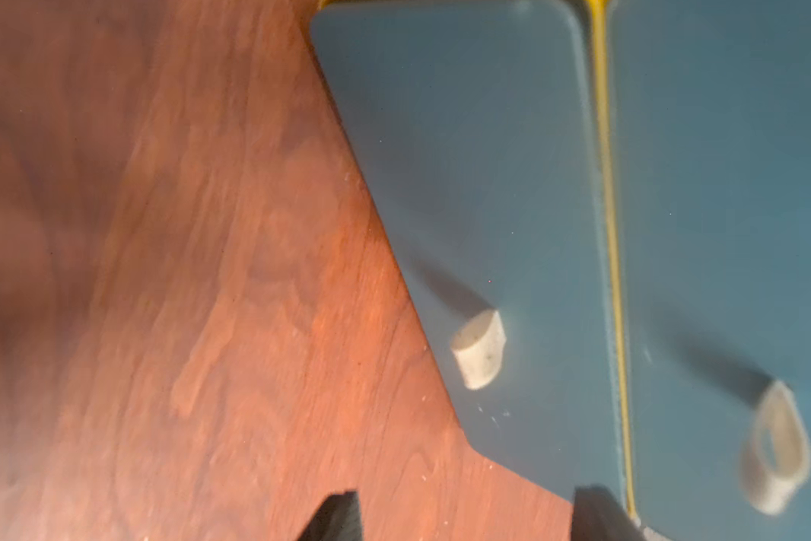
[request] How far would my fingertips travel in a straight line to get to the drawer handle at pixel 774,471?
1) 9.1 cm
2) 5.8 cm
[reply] 2
